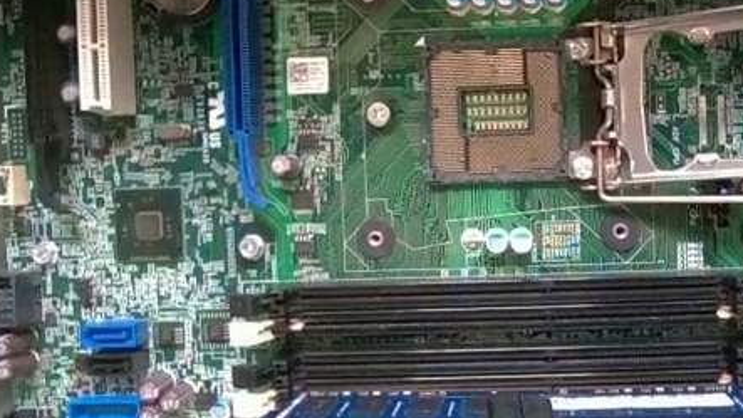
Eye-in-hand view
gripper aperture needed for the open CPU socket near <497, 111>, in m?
Maybe 0.039 metres.
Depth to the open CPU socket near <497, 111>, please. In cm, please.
The camera is 20.1 centimetres from the open CPU socket near <497, 111>.
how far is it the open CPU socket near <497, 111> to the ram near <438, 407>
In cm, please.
roughly 8.8 centimetres
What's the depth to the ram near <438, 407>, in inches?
It's 7.2 inches away.
